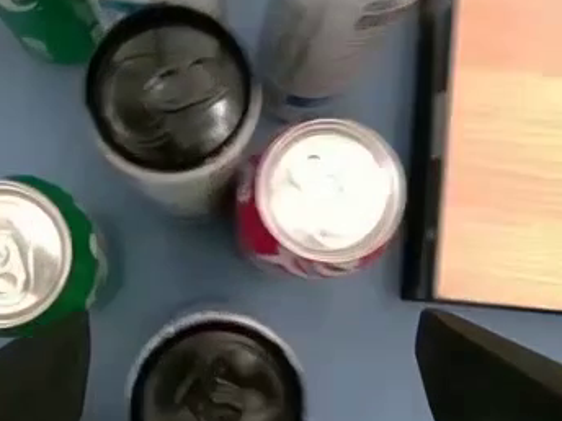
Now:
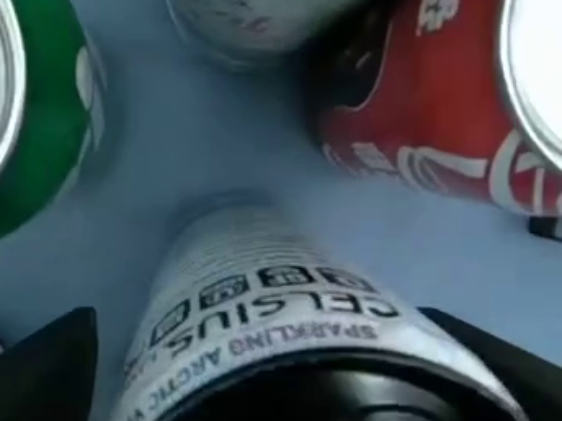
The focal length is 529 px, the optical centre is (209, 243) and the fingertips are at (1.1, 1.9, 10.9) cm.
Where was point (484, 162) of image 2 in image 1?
[277, 256]
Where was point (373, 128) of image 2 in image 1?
[247, 247]
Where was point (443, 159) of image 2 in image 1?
[266, 257]
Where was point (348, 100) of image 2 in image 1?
[238, 235]
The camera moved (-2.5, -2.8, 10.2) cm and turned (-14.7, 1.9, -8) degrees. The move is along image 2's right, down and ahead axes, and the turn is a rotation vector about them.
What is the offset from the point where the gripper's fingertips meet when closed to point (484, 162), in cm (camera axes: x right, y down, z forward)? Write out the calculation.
Same point in image 1: (277, 256)
Lens distortion: small
Corrected for the turn = (277, 256) rotated by (14.7, -1.9, 8) degrees = (268, 127)
Parallax in x = 268 − 484 = -216 px
Pixels from centre = 268 − 209 = 59 px
Depth = (focal length × move right − pixels from centre × move ahead) ÷ parallax = (529 × (-2.5) − 59 × 10.2) ÷ (-216) = (-1322.5 − 601.8) ÷ (-216) = -1924.3 ÷ (-216) = 8.9 cm
Right of the camera = (x − centre x) × depth ÷ focal length = (484 − 209) × 8.9 ÷ 529 = 4.6 cm
Down from the camera = (y − centre y) × depth ÷ focal length = (162 − 243) × 8.9 ÷ 529 = -1.4 cm
From the fingertips = (right, down, depth) − fingertips = (4.6, -1.4, 8.9) − (1.1, 1.9, 10.9) = (3.5, -3.3, -2.0) cm
Is that point where the fingertips would close? no
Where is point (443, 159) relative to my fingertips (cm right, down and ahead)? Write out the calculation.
Same point in image 1: (266, 257)
Lens distortion: small
Corrected for the turn = (266, 257) rotated by (14.7, -1.9, 8) degrees = (257, 127)
Parallax in x = 257 − 443 = -186 px
Pixels from centre = 257 − 209 = 48 px
Depth = (focal length × move right − pixels from centre × move ahead) ÷ parallax = (529 × (-2.5) − 48 × 10.2) ÷ (-186) = (-1322.5 − 489.6) ÷ (-186) = -1812.1 ÷ (-186) = 9.7 cm
Right of the camera = (x − centre x) × depth ÷ focal length = (443 − 209) × 9.7 ÷ 529 = 4.3 cm
Down from the camera = (y − centre y) × depth ÷ focal length = (159 − 243) × 9.7 ÷ 529 = -1.5 cm
From the fingertips = (right, down, depth) − fingertips = (4.3, -1.5, 9.7) − (1.1, 1.9, 10.9) = (3.2, -3.4, -1.2) cm
Is that point where the fingertips would close? no
